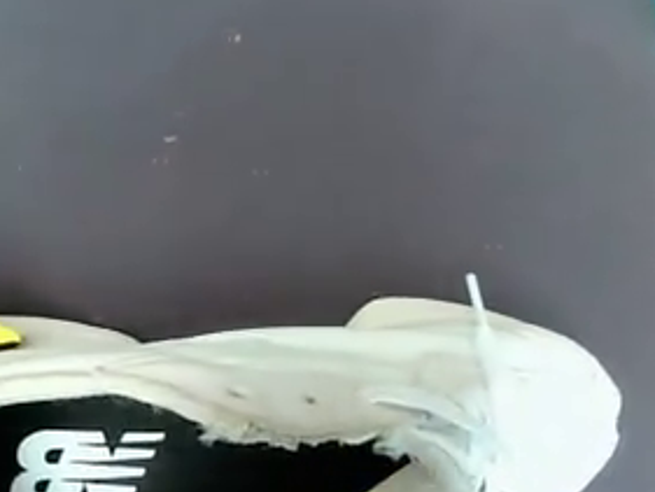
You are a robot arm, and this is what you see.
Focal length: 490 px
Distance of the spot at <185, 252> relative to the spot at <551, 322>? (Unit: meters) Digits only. 0.182
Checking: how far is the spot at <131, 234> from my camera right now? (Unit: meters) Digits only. 0.191
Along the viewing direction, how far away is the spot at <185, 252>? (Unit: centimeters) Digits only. 19.6
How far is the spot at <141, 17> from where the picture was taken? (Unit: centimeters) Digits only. 20.1
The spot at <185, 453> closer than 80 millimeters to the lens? No.
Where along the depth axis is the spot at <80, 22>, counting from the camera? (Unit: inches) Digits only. 7.7
